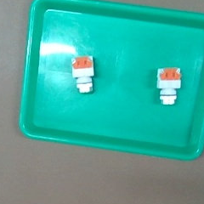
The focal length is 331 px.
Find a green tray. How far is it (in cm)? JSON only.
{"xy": [123, 129], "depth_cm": 61.9}
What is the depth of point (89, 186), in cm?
64.3
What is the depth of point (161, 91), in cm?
57.8
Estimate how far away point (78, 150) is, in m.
0.630
